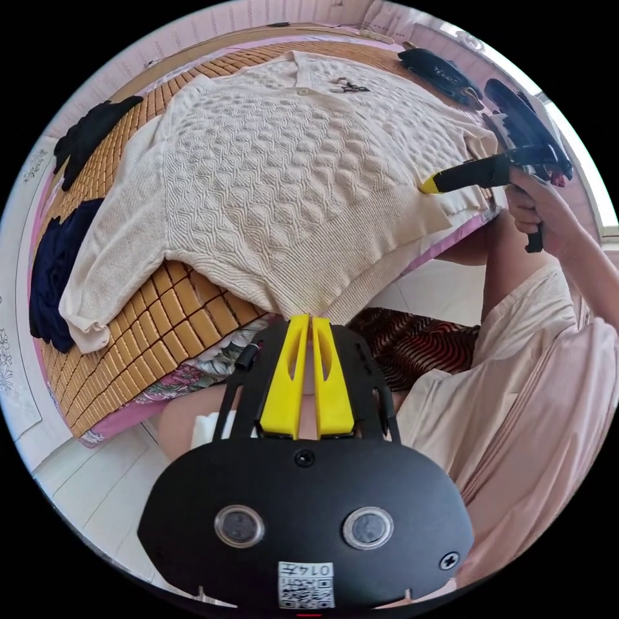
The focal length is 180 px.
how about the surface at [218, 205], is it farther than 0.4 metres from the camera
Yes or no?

No

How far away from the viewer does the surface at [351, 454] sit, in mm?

46 millimetres

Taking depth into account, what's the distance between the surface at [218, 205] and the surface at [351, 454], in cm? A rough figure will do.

22 centimetres

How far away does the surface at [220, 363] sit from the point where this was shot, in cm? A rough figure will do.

20 centimetres

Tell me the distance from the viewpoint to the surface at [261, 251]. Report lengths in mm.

167 millimetres

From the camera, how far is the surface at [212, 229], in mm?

156 millimetres

